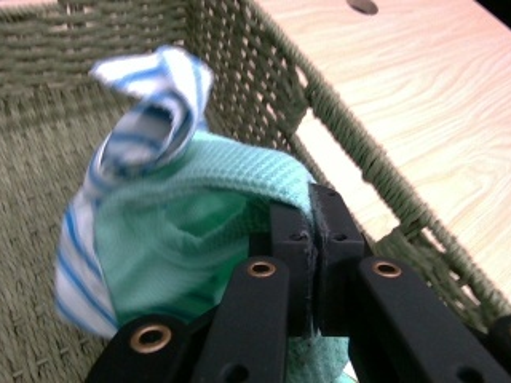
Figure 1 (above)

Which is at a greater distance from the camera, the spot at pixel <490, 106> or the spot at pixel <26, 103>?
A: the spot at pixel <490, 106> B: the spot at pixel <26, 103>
A
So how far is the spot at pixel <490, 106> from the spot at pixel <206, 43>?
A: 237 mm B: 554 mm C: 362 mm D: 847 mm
C
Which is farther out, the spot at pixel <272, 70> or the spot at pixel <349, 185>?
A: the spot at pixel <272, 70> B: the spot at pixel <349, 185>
B
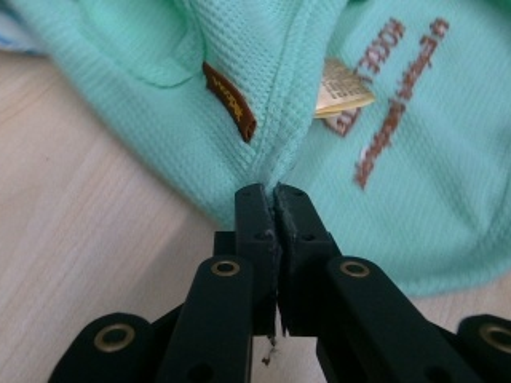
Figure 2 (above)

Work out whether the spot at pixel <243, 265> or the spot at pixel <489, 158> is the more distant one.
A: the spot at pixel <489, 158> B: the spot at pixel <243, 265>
A
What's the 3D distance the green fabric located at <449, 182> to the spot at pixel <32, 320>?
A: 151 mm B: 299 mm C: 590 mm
A
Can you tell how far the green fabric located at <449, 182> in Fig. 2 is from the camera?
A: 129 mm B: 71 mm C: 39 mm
A
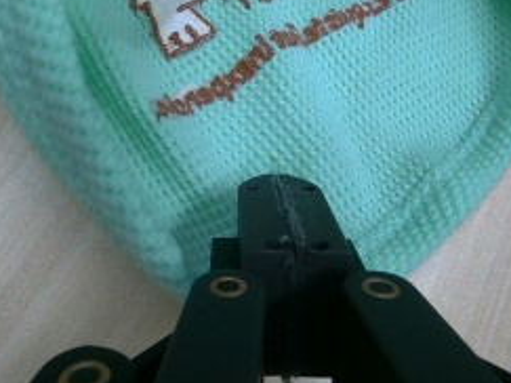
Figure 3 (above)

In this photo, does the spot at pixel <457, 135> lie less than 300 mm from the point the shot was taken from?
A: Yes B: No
A
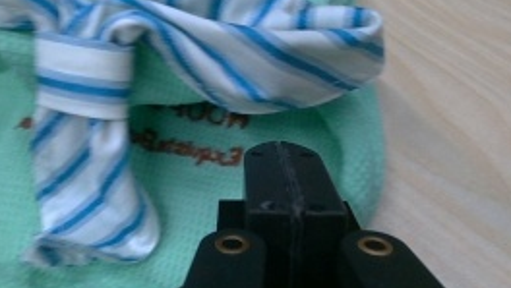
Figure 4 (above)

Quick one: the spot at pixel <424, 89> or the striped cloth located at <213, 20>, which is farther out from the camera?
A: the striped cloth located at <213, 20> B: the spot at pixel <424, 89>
B
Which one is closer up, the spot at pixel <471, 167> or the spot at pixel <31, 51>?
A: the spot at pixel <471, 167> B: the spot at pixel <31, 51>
B
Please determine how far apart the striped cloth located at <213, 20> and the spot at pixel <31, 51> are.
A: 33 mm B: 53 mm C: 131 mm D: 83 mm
B
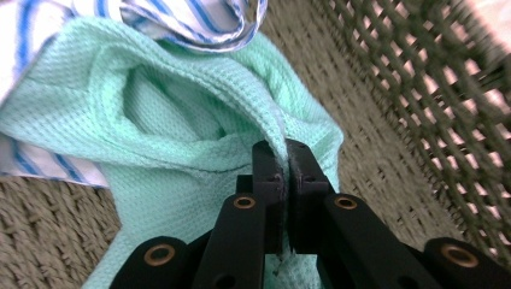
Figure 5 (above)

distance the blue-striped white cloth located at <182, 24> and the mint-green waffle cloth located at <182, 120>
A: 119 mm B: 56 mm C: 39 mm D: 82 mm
C
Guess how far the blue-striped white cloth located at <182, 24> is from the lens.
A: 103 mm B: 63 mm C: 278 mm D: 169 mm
A
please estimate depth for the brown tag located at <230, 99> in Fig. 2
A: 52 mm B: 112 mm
B
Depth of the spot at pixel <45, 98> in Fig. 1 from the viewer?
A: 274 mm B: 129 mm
A
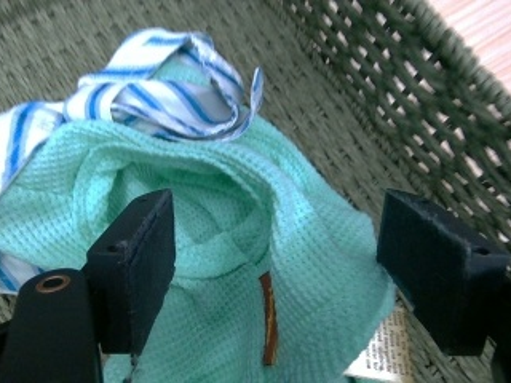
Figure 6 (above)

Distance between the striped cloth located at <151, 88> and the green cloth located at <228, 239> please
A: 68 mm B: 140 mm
A
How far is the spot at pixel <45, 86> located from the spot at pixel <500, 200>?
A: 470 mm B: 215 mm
B
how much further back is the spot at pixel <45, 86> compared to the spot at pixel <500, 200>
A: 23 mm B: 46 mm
B
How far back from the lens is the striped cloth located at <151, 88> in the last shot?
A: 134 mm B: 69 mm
A
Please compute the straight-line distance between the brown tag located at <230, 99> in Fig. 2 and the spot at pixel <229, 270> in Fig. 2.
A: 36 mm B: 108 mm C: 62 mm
C
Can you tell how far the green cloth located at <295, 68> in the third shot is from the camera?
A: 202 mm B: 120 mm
B
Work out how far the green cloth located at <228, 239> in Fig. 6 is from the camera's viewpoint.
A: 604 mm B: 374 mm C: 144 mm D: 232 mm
C
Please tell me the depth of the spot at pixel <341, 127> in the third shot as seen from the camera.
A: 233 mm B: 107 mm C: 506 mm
B
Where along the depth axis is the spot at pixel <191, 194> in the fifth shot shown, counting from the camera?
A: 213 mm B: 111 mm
B
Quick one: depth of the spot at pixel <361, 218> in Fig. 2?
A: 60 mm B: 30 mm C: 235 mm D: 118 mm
D
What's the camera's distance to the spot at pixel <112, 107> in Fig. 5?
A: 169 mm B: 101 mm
B
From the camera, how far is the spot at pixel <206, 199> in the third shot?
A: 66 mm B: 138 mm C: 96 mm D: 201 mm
C
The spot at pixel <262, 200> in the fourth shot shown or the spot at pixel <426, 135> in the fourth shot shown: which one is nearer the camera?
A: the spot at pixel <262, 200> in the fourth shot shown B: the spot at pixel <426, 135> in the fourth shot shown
A
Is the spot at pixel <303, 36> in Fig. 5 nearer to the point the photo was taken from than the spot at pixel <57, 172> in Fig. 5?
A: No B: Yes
A
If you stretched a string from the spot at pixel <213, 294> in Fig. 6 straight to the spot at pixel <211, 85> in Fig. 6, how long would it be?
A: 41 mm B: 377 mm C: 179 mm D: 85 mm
D
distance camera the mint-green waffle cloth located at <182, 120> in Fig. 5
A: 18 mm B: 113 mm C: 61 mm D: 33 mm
B
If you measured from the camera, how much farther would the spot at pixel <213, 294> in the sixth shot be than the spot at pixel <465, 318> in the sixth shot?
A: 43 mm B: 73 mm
B
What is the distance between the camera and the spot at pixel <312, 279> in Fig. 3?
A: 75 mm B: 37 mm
A
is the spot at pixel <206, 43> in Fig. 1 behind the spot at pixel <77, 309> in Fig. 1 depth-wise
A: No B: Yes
B
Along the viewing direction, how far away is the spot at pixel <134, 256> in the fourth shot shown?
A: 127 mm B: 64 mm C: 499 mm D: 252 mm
A
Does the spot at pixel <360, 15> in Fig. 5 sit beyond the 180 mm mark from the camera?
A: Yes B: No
B
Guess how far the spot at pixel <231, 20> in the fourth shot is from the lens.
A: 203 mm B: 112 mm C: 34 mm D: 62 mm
B
